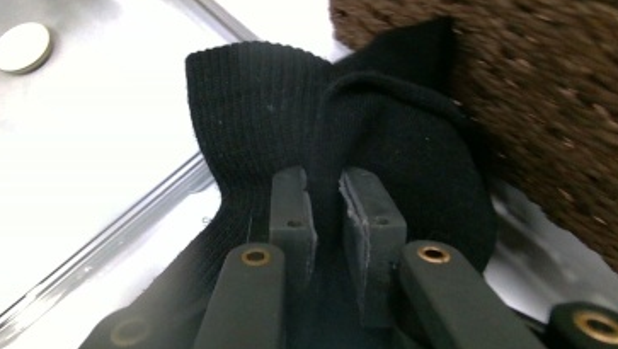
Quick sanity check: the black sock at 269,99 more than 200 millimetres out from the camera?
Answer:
No.
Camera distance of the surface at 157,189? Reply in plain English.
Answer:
Its depth is about 174 millimetres.
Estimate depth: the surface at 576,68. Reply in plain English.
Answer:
About 107 millimetres.
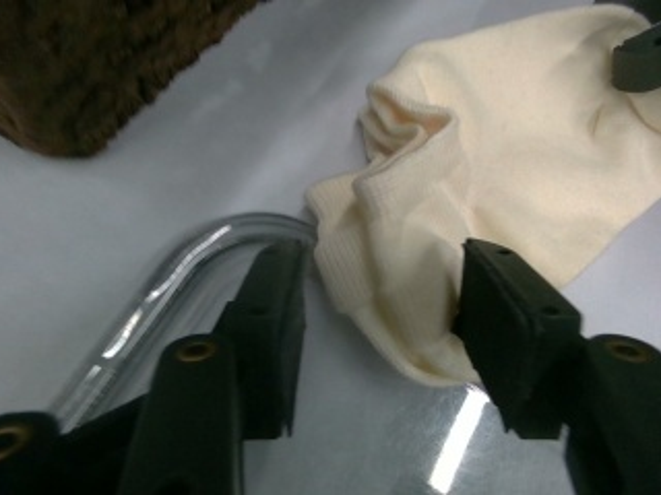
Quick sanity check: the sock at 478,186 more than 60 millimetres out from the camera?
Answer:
Yes.
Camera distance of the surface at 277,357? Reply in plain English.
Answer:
Its depth is about 67 millimetres.
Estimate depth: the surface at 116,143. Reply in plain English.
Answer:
About 116 millimetres.
